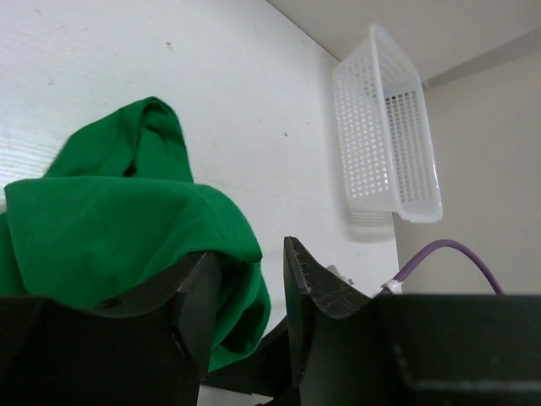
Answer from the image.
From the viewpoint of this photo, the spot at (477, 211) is 27.4 in away.
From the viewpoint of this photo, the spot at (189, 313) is 3.7 in away.
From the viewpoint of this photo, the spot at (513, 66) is 26.9 in away.
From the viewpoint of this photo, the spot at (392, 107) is 29.6 in away.
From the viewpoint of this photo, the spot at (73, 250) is 7.1 in away.
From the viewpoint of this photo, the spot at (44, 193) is 7.8 in away.
